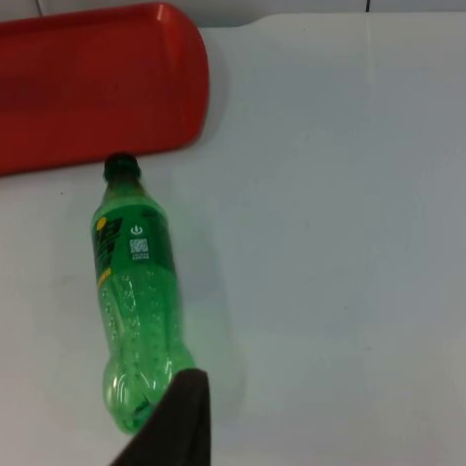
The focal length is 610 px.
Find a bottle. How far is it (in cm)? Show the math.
Position in the image: (138, 288)
Edges: (98, 295), (178, 289)
Size in pixels = √((178 − 98)² + (295 − 289)²) = 80 px
True size ≈ 5.5 cm
Depth = focal length × true size / size in pixels = 610 × 5.5 / 80 = 41.9 cm
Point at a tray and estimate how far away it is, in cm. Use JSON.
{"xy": [69, 89], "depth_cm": 64.7}
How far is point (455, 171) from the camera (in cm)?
54.8
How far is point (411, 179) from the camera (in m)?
0.544
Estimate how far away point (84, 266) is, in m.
0.500
